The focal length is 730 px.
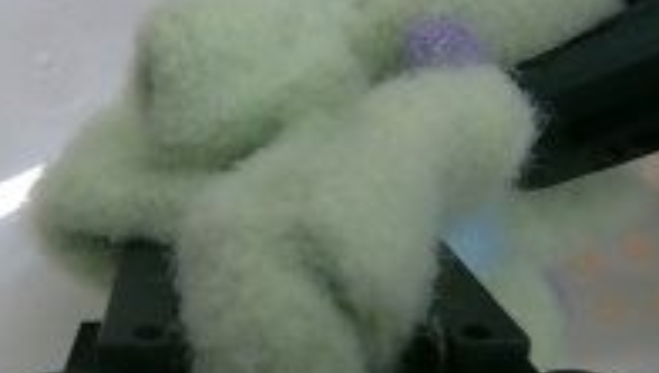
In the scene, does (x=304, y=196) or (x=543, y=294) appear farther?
(x=543, y=294)

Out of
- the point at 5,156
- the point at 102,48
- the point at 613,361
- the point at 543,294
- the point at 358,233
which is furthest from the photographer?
the point at 613,361

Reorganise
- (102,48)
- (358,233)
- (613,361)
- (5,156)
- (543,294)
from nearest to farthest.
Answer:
(358,233)
(543,294)
(5,156)
(102,48)
(613,361)

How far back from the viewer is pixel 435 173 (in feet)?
0.277

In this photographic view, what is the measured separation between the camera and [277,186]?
0.251ft

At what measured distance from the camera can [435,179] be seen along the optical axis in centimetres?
8.4

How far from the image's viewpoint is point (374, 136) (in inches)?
3.20

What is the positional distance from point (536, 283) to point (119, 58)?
0.387 ft

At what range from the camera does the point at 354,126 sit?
83 millimetres

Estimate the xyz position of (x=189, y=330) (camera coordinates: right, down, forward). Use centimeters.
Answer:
(-1.5, 1.5, 7.4)

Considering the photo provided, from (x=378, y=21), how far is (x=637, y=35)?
0.131 ft

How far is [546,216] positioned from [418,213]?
5.1 cm

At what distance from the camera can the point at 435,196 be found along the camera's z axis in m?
0.084

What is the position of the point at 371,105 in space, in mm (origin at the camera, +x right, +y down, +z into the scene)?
(4, -9, 86)

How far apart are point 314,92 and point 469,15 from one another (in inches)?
1.34

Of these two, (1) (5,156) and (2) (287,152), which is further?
(1) (5,156)

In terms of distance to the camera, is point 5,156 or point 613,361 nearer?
point 5,156

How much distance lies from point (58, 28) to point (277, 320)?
0.129 metres

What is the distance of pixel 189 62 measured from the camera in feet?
0.261

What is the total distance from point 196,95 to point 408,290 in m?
0.031

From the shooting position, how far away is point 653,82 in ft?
0.367

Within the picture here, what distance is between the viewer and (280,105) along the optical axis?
0.084 m

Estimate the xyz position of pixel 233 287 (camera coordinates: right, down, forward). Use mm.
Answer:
(-10, 10, 72)
